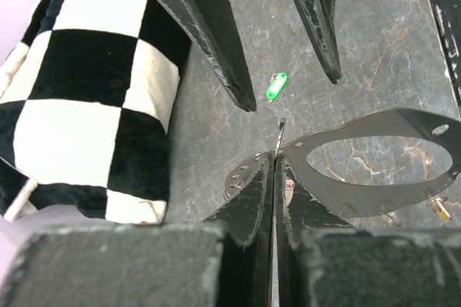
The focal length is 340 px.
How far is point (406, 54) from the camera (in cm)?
44.0
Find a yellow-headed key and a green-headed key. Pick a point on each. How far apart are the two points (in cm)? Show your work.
Yellow-headed key: pixel (440, 208), depth ≈ 35.2 cm
Green-headed key: pixel (276, 84), depth ≈ 56.5 cm
Gap across the image ≈ 23.0 cm
Depth gap = 56.5 − 35.2 = 21.3 cm
Straight-line distance = √(gap across the image² + depth gap²) = √(23.0² + 21.3²) = 31.3 cm
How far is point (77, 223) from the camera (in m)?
0.689
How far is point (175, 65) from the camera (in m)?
0.728
